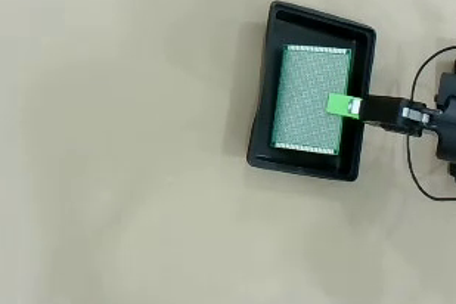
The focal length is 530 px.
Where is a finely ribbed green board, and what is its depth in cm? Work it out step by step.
Location: (315, 73)
Opposite edges: (304, 151), (318, 47)
Size in pixels = sqrt((318 - 304)^2 + (151 - 47)^2) = 105 px
Actual size: about 12.7 cm
Depth = focal length * actual size / size in pixels = 530 * 12.7 / 105 = 64.1 cm
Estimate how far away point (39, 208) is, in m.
0.527
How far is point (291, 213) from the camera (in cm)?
62.5
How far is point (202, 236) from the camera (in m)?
0.588
